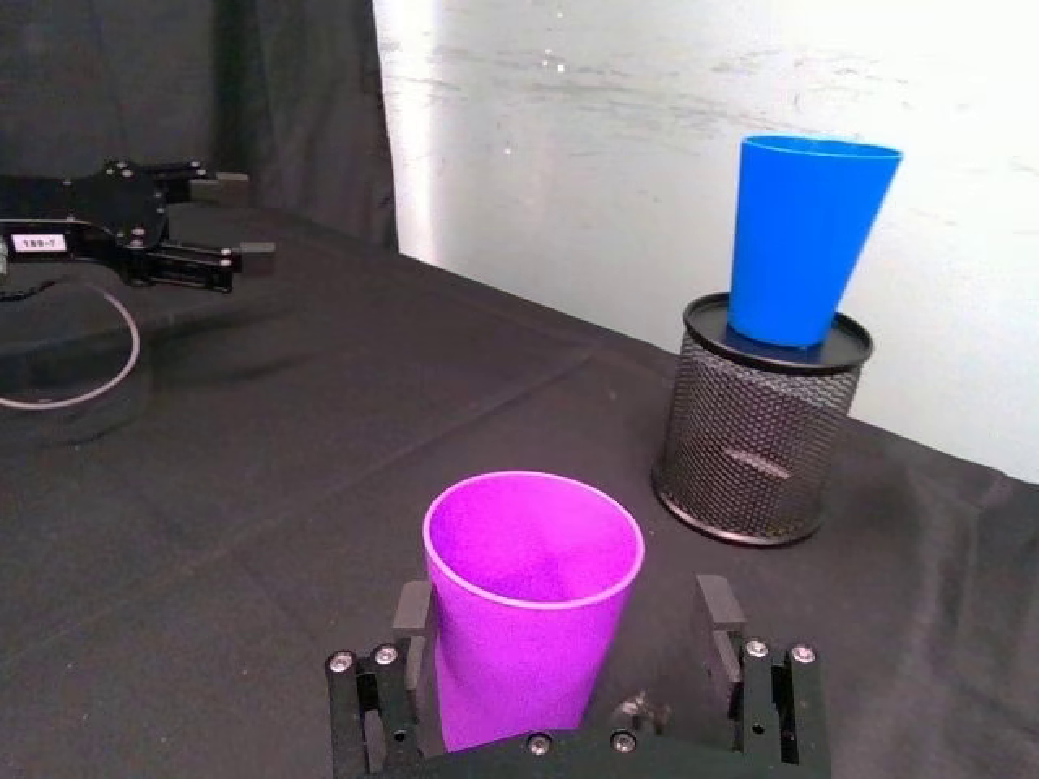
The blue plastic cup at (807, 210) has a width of 0.050 meters.
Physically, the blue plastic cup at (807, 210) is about 0.094 meters in length.
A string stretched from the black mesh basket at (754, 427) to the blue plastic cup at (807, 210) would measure 0.092 meters.
